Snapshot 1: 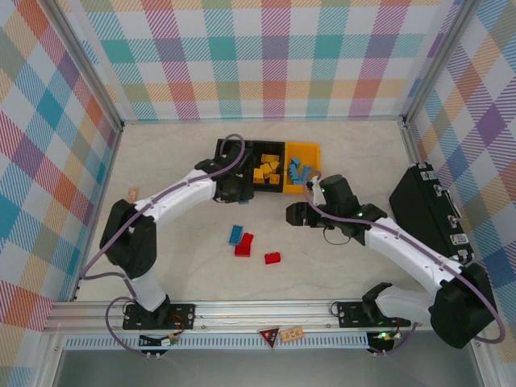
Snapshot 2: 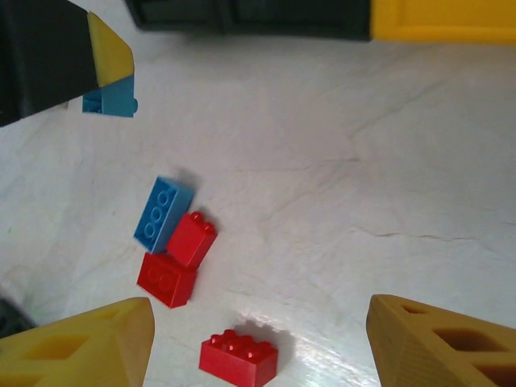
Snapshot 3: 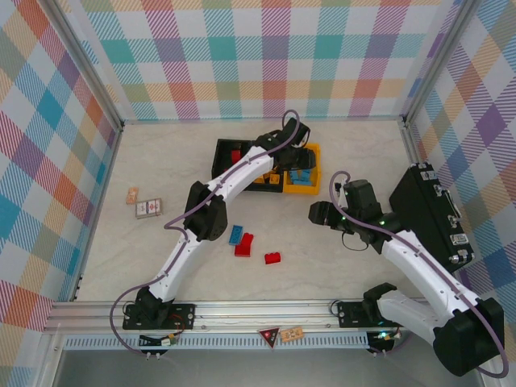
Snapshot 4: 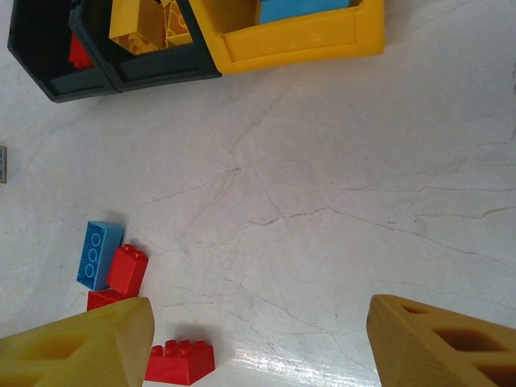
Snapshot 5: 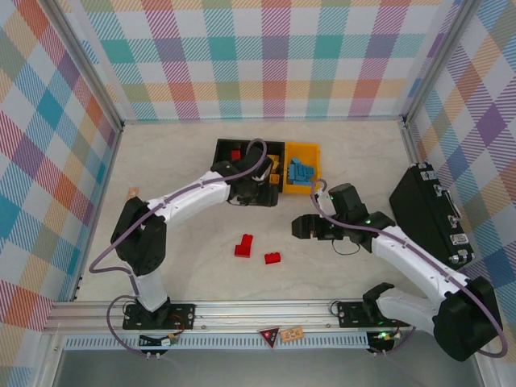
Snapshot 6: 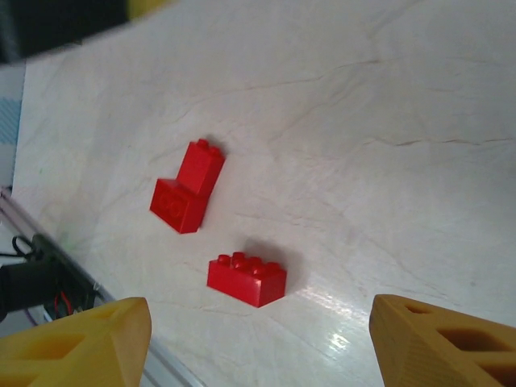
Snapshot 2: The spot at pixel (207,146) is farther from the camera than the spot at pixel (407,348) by 22.0 centimetres.
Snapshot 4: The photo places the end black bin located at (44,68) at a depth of 35.2 centimetres.
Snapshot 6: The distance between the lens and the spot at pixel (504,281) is 15.1 centimetres.
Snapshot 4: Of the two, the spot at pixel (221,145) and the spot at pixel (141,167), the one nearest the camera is the spot at pixel (221,145).
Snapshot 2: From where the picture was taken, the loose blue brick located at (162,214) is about 28.2 centimetres away.
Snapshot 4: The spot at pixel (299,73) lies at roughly 24.4 centimetres from the camera.
